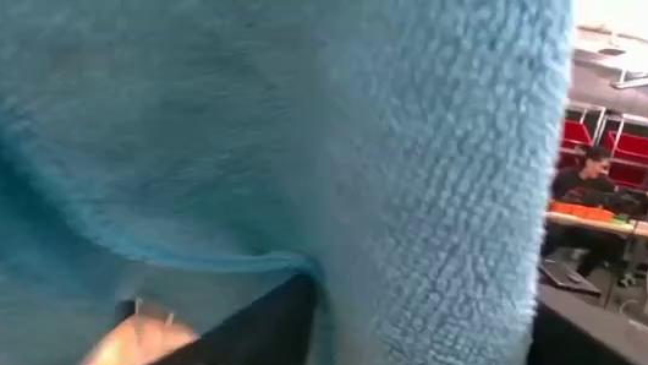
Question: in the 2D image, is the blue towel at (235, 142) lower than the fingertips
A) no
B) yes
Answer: A

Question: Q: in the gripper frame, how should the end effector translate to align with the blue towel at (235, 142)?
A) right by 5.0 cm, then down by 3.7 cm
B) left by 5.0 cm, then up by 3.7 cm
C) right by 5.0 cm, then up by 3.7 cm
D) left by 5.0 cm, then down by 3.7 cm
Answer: B

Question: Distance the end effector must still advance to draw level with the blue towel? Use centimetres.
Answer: 1.8 cm

